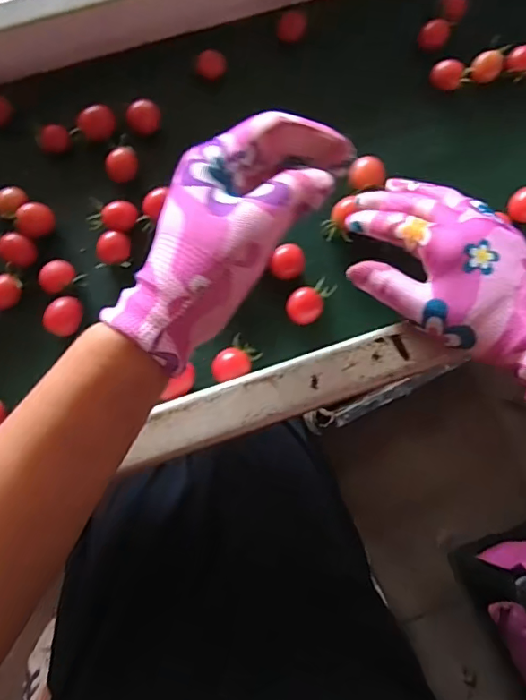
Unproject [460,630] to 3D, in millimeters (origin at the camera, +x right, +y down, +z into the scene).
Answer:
(312, 443, 878)

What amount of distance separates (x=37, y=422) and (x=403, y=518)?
2.613ft

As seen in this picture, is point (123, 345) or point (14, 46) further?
point (14, 46)

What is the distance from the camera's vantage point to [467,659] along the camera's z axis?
86.4 cm

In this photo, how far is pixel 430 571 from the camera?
0.879 m

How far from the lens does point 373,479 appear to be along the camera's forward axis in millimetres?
934

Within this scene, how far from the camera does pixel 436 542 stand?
88.4cm

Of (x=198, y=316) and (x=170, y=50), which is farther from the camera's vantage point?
(x=170, y=50)

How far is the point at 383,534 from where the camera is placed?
91.6cm

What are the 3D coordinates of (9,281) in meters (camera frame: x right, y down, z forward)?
(-0.189, -0.051, 0.376)

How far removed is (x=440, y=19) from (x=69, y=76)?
31.2cm

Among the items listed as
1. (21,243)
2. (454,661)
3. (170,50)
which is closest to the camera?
(21,243)

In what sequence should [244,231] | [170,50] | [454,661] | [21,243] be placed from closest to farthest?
[244,231], [21,243], [170,50], [454,661]

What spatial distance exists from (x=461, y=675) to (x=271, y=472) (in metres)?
0.576

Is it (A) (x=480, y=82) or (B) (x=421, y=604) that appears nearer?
(A) (x=480, y=82)

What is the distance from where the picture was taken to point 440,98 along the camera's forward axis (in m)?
0.435

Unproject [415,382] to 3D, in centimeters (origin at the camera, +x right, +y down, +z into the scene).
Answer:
(18.1, 3.7, 62.9)

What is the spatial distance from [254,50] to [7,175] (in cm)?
23.4

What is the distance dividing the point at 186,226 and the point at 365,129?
293mm

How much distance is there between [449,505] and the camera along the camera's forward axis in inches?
34.89

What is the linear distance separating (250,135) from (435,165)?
27.2 cm

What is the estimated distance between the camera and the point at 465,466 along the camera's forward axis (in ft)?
2.892

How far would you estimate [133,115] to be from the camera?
392mm
